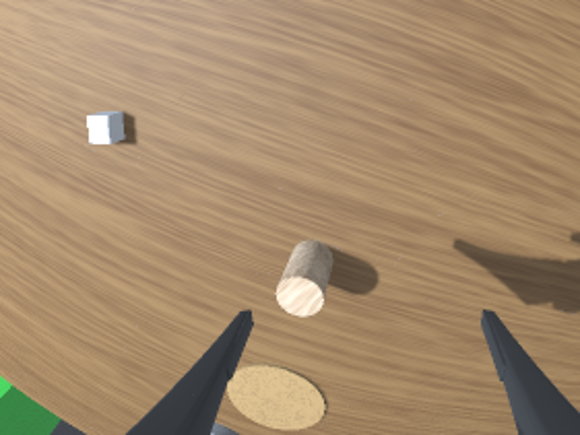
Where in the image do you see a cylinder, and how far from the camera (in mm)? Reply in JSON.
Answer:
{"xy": [306, 279], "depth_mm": 273}

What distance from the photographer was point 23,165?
371mm

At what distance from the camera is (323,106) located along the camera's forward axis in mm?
280

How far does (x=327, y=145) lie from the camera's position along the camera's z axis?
11.45 inches

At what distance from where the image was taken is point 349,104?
0.903ft

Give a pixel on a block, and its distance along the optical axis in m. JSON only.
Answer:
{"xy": [106, 126], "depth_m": 0.302}

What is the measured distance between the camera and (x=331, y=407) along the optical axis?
39.9 centimetres

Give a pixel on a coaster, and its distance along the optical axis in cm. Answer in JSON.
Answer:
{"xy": [275, 396], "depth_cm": 40.2}

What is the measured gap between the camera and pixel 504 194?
275 mm

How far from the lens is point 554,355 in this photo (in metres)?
0.325

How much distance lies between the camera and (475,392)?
35.8 centimetres
